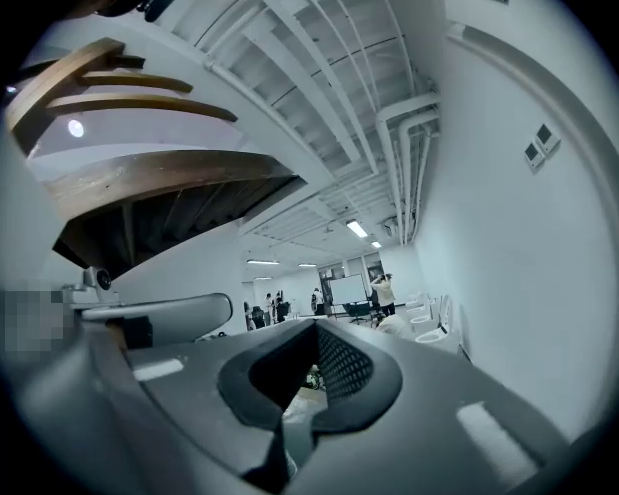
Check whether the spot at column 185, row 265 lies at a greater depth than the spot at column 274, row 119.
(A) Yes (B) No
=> A
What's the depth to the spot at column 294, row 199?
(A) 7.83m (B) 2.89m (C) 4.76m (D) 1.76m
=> D
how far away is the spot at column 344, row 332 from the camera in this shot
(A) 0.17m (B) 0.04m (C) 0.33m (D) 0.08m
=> D
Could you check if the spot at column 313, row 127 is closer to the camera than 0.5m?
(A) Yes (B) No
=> B
